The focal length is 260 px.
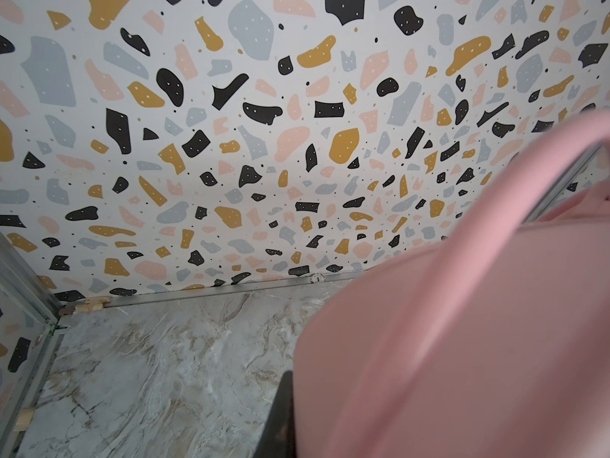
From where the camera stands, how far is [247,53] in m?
0.356

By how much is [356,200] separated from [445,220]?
0.971ft

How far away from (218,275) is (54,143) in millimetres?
354

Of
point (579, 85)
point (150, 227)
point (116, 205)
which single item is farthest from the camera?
point (579, 85)

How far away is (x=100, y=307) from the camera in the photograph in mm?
524

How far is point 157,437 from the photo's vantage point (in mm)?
394

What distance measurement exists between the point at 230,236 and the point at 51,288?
1.181 ft

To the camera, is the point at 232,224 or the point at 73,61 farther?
the point at 232,224

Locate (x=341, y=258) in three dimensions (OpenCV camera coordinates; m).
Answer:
(0.098, 0.075, 0.682)

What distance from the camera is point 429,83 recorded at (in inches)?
17.54

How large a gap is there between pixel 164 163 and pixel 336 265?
1.498 feet

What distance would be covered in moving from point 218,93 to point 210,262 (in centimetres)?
33.3

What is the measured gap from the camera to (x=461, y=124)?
512 mm

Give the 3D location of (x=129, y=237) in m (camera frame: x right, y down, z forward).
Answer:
(-0.327, 0.015, 0.483)

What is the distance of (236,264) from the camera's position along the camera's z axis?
1.973 ft

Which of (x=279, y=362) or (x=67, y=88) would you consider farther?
(x=279, y=362)

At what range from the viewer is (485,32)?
416 mm

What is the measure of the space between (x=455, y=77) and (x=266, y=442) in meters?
0.554

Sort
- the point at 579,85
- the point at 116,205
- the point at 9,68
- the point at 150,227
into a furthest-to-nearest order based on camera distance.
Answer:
the point at 579,85 → the point at 150,227 → the point at 116,205 → the point at 9,68

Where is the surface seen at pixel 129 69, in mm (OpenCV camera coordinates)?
(-219, -186, 334)

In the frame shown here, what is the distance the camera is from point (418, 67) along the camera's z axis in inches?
16.72

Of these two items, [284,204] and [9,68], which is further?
[284,204]

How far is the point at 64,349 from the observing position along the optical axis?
46.5cm
